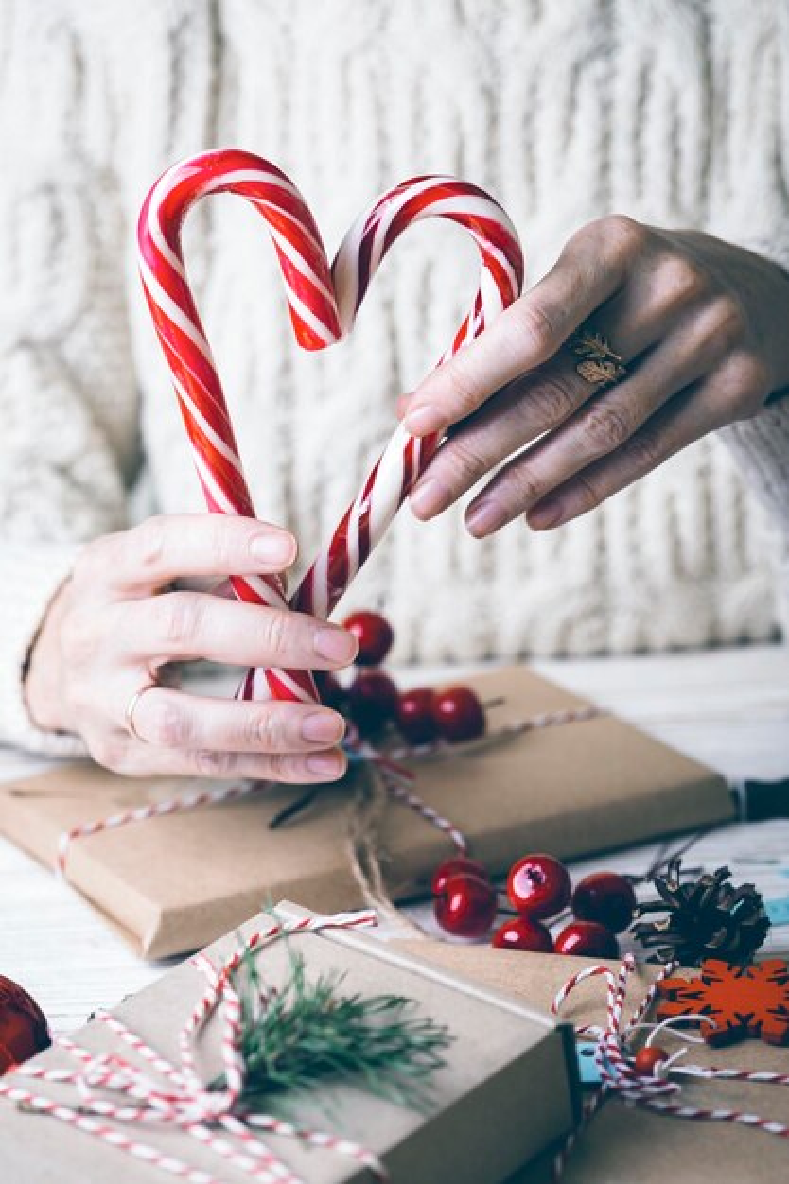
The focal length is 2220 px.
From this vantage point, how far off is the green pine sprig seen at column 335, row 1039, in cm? Maybe 60.1 centimetres.
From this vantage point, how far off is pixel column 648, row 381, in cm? Maybe 77.2 centimetres.
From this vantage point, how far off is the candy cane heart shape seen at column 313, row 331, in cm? Maybe 73.0 centimetres.
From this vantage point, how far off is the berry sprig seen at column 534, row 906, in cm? Maybe 74.2 centimetres.
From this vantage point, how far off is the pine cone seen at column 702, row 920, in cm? Maybe 71.0 centimetres.
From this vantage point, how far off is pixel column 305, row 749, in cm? Maybe 76.3 centimetres.
